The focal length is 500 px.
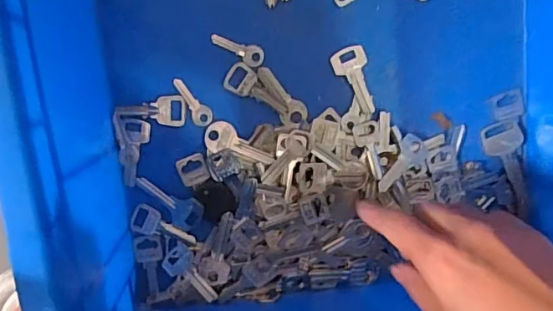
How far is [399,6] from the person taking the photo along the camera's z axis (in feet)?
1.182

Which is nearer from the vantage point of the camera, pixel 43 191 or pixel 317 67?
pixel 43 191

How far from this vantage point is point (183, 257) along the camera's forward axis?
36.9 cm

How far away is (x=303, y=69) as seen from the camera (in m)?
0.360

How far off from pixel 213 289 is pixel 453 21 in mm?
258

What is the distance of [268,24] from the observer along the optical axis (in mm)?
353

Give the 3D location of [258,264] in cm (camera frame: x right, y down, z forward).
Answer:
(-1.4, 8.1, 36.9)

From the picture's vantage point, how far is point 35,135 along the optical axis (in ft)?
0.695

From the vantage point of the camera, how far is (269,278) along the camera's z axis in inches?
14.64

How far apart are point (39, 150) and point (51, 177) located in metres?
0.016

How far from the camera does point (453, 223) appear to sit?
27.2 cm

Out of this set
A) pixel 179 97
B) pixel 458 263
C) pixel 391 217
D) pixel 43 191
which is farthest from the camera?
pixel 179 97

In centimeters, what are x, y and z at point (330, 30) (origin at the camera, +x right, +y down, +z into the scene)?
(3.7, -8.7, 35.8)

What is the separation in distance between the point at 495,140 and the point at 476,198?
4.5 centimetres

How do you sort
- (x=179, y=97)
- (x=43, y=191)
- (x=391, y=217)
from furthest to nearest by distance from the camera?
(x=179, y=97), (x=391, y=217), (x=43, y=191)

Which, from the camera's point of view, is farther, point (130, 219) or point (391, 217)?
point (130, 219)

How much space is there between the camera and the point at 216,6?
0.347m

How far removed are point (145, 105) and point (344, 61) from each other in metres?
0.143

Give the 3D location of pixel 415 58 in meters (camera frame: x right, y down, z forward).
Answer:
(0.099, -0.069, 0.370)

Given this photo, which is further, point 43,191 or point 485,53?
point 485,53

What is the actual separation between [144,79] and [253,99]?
3.06 inches

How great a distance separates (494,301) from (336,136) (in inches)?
6.41

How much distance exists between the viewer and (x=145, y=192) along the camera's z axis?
1.187ft
